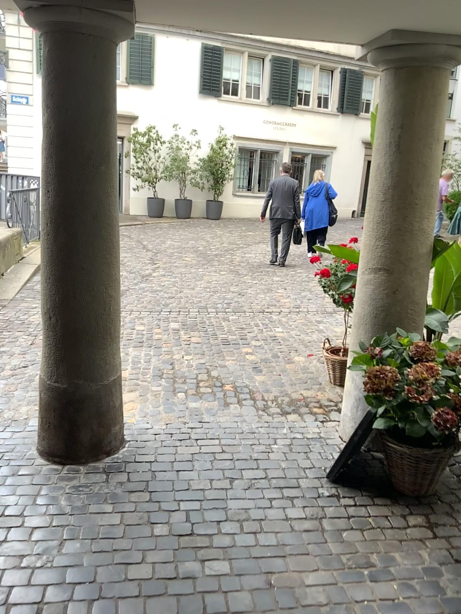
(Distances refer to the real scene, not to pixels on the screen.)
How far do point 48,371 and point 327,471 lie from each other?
1.52 metres

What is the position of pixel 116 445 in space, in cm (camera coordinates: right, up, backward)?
(-60, -73, -290)

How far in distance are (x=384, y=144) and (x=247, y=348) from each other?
8.12 ft

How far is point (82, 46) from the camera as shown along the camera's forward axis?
243cm

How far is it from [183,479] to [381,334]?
51.0 inches

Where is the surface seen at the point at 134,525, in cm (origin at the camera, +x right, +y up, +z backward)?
(-41, -92, -232)

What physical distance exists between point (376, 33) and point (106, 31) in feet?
4.13

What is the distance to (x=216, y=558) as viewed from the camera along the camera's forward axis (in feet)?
7.00

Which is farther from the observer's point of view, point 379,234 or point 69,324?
point 379,234

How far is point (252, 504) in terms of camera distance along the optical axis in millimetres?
2507

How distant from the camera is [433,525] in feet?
7.93

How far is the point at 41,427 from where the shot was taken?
9.40 ft

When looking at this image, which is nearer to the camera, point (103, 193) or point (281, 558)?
point (281, 558)

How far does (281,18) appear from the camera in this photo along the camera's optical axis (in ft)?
7.91

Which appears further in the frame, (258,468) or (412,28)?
(258,468)

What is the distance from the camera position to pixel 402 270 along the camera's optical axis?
290cm

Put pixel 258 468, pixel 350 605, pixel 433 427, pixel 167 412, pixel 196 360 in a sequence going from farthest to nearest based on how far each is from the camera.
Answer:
pixel 196 360 → pixel 167 412 → pixel 258 468 → pixel 433 427 → pixel 350 605

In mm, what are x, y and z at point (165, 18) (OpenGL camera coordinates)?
(-304, 1344, -2551)

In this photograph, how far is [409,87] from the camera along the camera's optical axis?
2714 millimetres

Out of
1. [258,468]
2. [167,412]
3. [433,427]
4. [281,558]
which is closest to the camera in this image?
[281,558]

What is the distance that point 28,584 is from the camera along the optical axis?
1952 millimetres

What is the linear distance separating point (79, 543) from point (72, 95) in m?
1.93

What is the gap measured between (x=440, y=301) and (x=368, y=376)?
122 cm
